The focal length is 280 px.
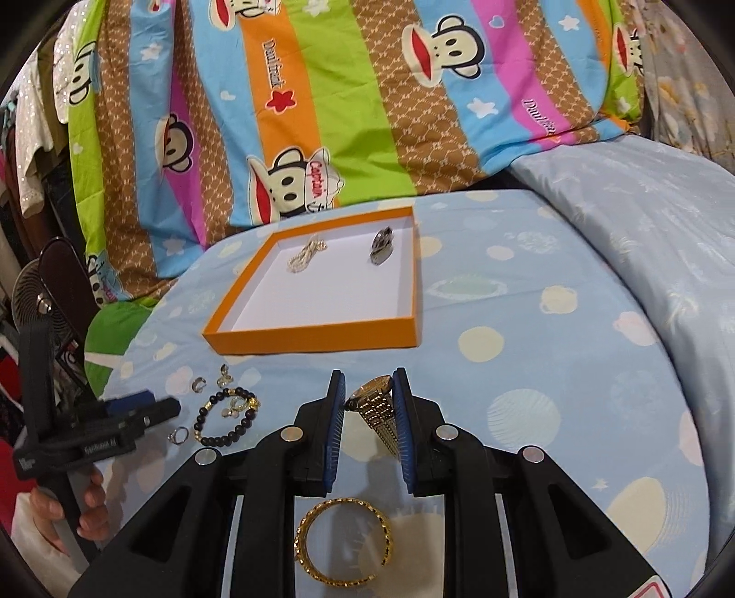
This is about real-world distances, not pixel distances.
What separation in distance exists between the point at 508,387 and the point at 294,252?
12.95 inches

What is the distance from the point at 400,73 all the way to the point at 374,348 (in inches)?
22.98

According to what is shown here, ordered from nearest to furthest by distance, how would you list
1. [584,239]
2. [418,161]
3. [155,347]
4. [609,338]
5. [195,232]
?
[609,338] < [584,239] < [155,347] < [418,161] < [195,232]

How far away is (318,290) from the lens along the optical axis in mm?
310

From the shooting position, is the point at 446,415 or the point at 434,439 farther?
the point at 446,415

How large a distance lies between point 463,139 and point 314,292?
16.39 inches

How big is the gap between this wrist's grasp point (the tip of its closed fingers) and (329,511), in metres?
0.09

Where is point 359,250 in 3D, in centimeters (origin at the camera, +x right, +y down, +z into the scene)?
(-1.3, -7.5, 35.3)

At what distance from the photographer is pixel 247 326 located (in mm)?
294

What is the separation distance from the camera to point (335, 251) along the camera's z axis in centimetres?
36.5

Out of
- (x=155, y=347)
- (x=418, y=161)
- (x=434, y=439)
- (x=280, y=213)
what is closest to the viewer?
(x=434, y=439)

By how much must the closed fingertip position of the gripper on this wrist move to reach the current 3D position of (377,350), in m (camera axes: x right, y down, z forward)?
(0.006, -0.004, 0.098)

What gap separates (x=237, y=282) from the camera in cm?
31.4

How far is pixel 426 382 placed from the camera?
194 mm

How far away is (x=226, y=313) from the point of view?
28.9 cm

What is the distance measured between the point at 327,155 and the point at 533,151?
1.343 feet

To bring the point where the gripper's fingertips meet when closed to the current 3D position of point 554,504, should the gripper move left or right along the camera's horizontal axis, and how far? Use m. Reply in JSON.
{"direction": "right", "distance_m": 0.043}

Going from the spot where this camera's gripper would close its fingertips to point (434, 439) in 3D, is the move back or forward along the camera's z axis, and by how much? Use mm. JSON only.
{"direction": "back", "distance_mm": 59}

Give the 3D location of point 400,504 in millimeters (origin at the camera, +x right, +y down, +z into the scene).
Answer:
(18, 112, 135)

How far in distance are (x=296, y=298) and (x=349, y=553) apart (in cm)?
25.4

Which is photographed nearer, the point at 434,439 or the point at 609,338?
the point at 434,439

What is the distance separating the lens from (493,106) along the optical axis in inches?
17.60

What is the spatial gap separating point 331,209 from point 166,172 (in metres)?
0.52

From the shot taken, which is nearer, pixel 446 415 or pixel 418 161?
pixel 446 415

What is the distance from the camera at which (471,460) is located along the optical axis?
0.197ft

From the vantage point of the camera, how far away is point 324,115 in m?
0.50

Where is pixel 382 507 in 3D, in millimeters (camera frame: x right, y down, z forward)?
(8, 114, 136)
